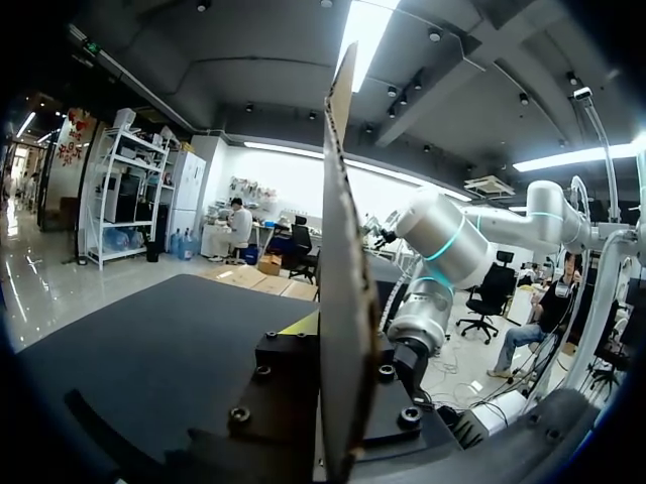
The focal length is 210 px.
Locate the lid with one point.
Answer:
[343,253]

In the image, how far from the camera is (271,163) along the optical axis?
191.55 inches

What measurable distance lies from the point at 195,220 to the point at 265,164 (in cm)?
213.4

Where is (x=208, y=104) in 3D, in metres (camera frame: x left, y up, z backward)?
(2.553, 2.900, -3.498)

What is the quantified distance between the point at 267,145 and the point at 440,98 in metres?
3.958

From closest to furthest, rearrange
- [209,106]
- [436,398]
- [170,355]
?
[170,355]
[436,398]
[209,106]

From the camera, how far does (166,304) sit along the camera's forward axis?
1.339ft

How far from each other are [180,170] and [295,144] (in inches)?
99.45

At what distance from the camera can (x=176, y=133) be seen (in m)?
3.697

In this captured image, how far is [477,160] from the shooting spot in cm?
406.1

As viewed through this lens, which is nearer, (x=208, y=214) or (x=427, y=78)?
(x=427, y=78)

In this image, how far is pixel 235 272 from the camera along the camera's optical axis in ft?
4.733

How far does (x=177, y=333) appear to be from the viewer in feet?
1.050

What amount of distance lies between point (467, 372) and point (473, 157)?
477.3cm

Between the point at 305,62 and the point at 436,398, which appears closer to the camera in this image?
the point at 436,398

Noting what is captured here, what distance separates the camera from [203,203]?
4.033 m

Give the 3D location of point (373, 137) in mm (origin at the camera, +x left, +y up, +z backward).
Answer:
(-1105, 2233, -4363)

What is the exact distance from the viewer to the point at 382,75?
2370mm
